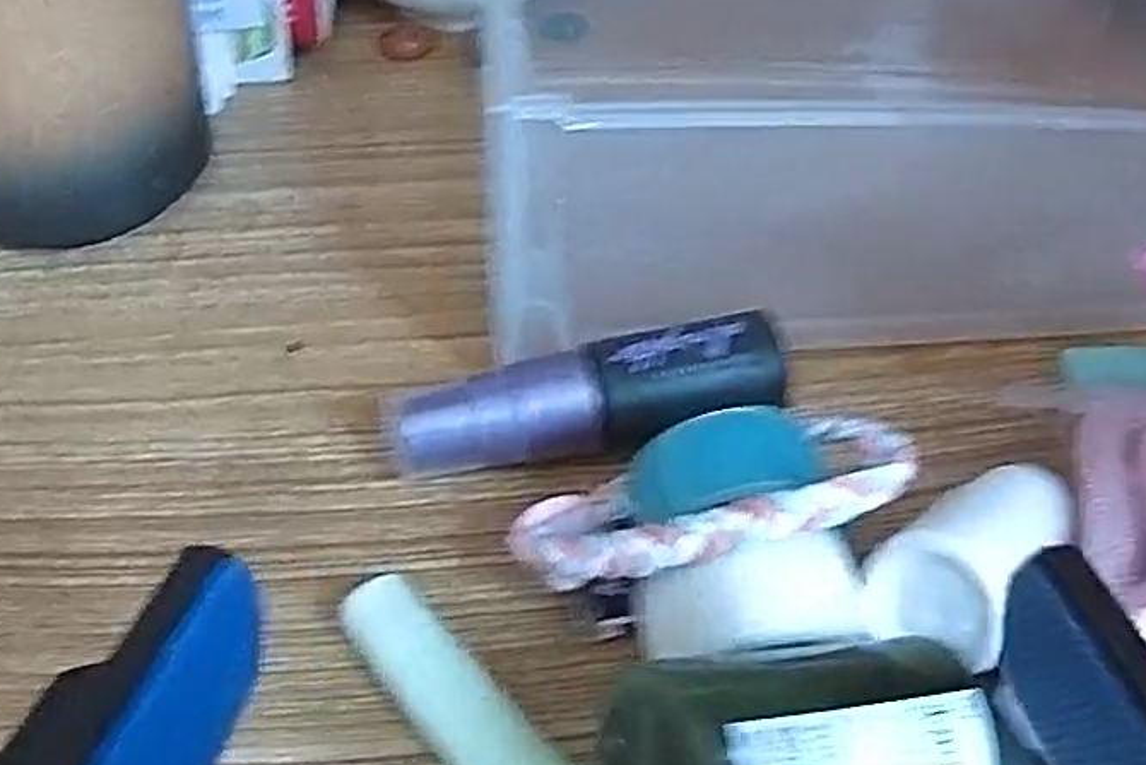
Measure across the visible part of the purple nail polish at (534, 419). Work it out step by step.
Actual span ≈ 8.8 cm
Opposite edges: (395, 458), (788, 351)
Span in the image = √((788 - 395)² + (458 - 351)²) = 407 px
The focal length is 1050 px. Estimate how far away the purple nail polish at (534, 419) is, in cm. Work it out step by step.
Depth = focal length × actual span / span in the image = 1050 × 8.8 / 407 = 22.7 cm
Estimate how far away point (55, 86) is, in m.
0.239
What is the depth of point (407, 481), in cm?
22.3
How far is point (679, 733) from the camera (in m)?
0.131
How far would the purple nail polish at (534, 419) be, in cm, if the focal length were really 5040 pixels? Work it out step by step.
Depth = focal length × actual span / span in the image = 5040 × 8.8 / 407 = 109.0 cm
